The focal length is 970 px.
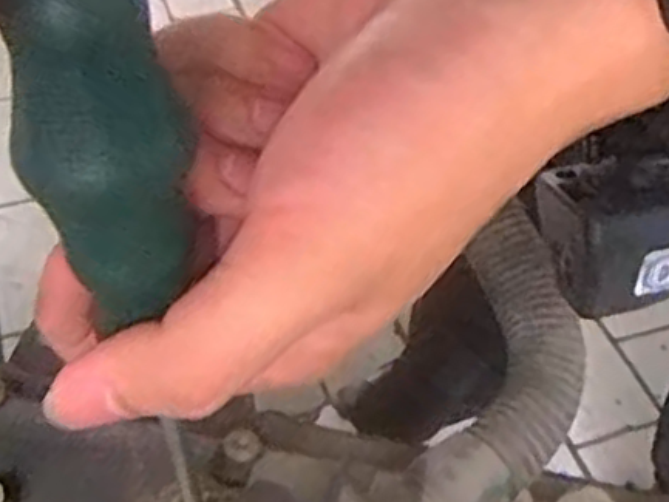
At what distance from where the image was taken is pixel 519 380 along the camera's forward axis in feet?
0.938

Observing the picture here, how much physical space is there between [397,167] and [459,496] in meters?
0.118

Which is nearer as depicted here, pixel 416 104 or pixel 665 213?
pixel 416 104

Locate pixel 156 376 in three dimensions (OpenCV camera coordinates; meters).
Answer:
(-0.034, 0.024, 0.183)

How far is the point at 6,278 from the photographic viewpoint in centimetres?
107.6

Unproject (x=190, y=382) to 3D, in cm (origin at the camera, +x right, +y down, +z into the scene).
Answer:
(-2.7, 2.5, 18.2)

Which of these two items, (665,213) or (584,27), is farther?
(665,213)

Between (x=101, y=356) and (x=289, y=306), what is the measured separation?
4.0 centimetres

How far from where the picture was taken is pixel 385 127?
7.23 inches

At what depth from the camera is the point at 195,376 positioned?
0.596 ft

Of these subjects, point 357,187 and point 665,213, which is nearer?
point 357,187

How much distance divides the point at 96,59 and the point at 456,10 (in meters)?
0.074

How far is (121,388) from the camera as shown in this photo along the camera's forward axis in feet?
0.611

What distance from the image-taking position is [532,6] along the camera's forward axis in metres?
0.189

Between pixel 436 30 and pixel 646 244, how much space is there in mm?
67

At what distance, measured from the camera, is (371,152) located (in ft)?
0.601

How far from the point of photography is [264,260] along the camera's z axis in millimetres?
182

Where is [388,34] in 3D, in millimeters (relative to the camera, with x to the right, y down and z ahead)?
(11, -43, 194)

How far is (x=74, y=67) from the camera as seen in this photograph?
15.6 cm

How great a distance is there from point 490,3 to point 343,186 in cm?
4.7
